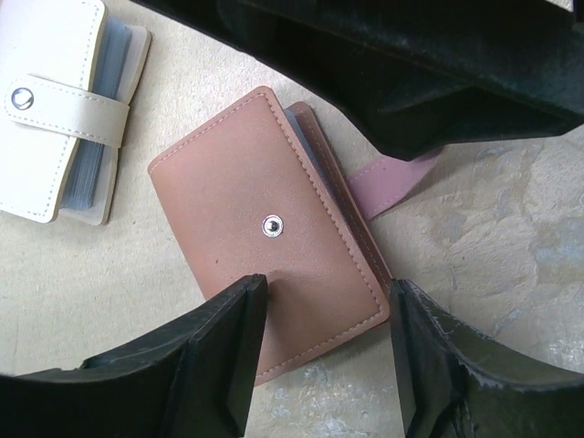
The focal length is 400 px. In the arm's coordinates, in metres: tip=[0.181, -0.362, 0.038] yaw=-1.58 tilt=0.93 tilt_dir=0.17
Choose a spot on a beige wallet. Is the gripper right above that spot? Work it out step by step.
Beige wallet: pixel (257, 203)
Going straight down, the gripper lands at: (327, 285)
Offset right in the image ≈ -0.028 m
Offset up in the image ≈ 0.032 m
Image right, in the arm's axes = (cos(yaw), sin(yaw)) = (cos(-1.58), sin(-1.58)) = (-0.009, -1.000)
Image up, in the arm's axes = (-sin(yaw), cos(yaw)) = (1.000, -0.009)
Move = offset right * image right + offset up * image up = -0.028 * (-0.009, -1.000) + 0.032 * (1.000, -0.009) = (0.032, 0.028) m
New position = tip + move = (0.181, -0.362) + (0.032, 0.028) = (0.213, -0.334) m
Length of the move = sqrt(0.032^2 + 0.028^2) = 0.043 m
Lined up (within 0.02 m)? 0.043 >= 0.02, so no
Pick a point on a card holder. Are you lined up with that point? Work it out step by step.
Card holder: pixel (42, 111)
Going straight down, the gripper lands at: (327, 285)
Offset right in the image ≈ -0.133 m
Offset up in the image ≈ 0.075 m
Image right, in the arm's axes = (cos(yaw), sin(yaw)) = (cos(-1.58), sin(-1.58)) = (-0.009, -1.000)
Image up, in the arm's axes = (-sin(yaw), cos(yaw)) = (1.000, -0.009)
Move = offset right * image right + offset up * image up = -0.133 * (-0.009, -1.000) + 0.075 * (1.000, -0.009) = (0.076, 0.132) m
New position = tip + move = (0.181, -0.362) + (0.076, 0.132) = (0.257, -0.230) m
Length of the move = sqrt(0.076^2 + 0.132^2) = 0.152 m
Lined up (within 0.02 m)? 0.152 >= 0.02, so no
